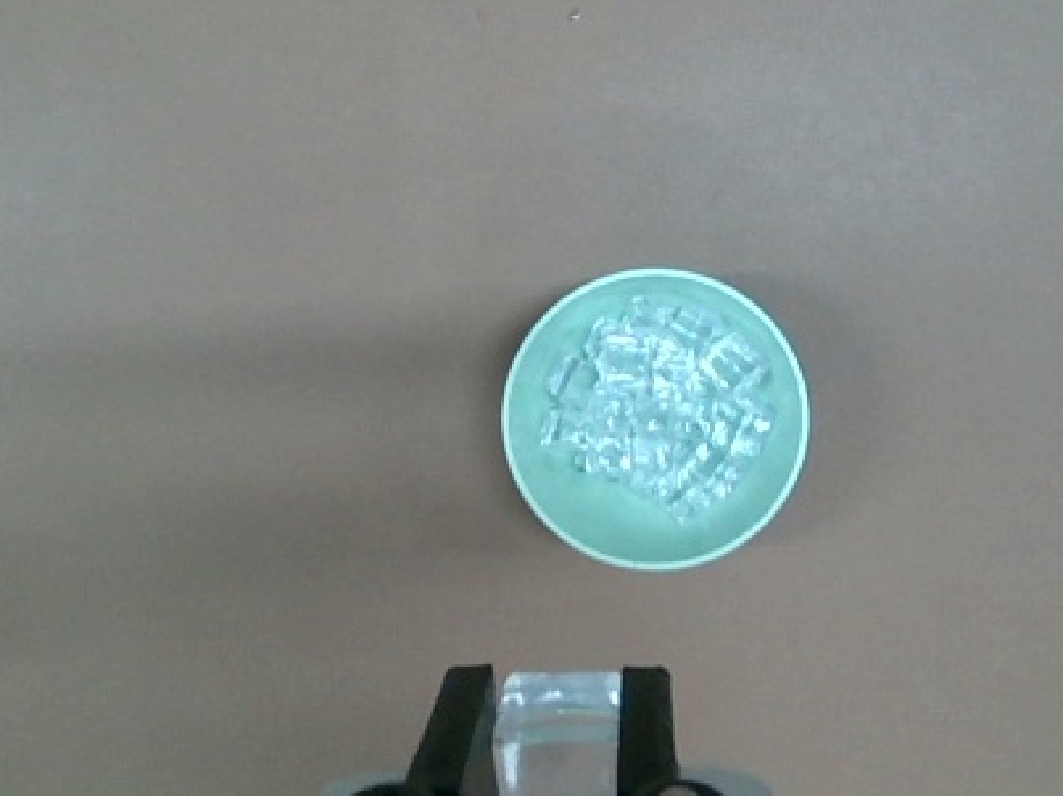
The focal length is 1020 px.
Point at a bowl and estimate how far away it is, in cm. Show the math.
Position in the image: (597, 517)
Opposite edges: (502, 420), (808, 420)
Size in the image = 808 − 502 = 306 px
Physical size ≈ 13.6 cm
Distance from the camera = focal length × physical size / size in the image = 1020 × 13.6 / 306 = 45.3 cm
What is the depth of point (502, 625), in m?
0.52
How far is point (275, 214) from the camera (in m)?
0.49
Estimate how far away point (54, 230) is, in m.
0.50
